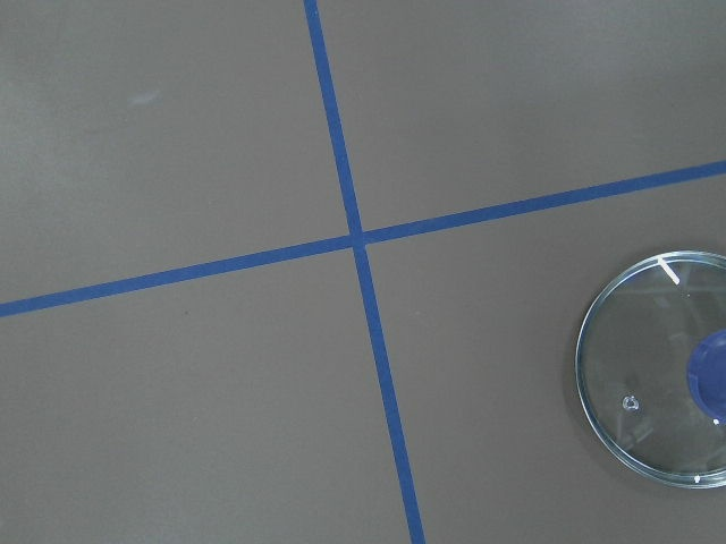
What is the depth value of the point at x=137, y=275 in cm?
40.6cm

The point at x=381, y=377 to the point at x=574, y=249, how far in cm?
17.7cm

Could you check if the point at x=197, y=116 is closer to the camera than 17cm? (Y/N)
N

